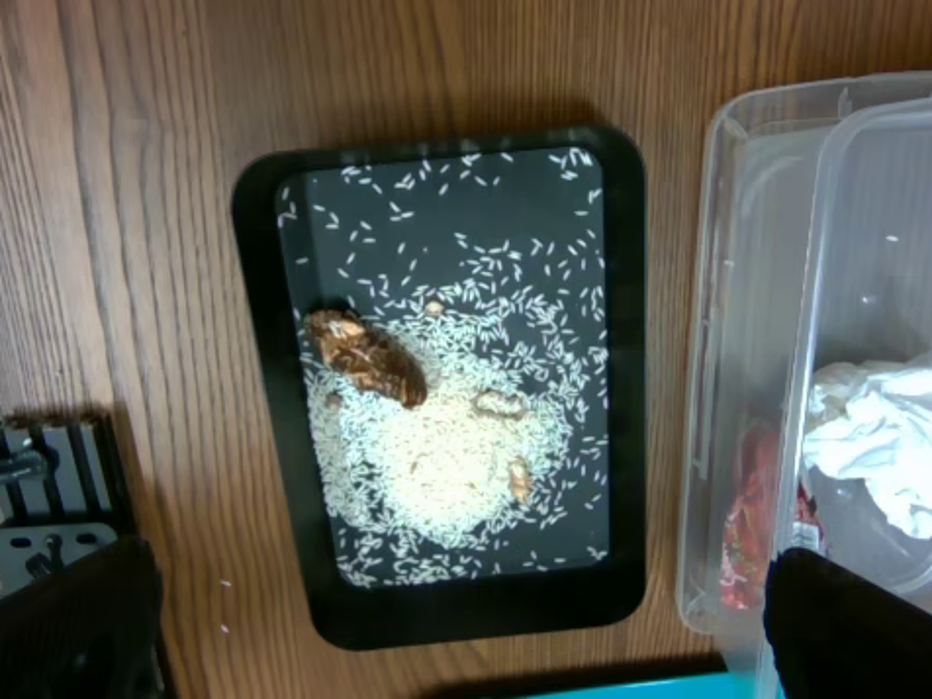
The black tray sits 394 millimetres from the camera.
Width-wise, the black tray comes in at 205 millimetres.
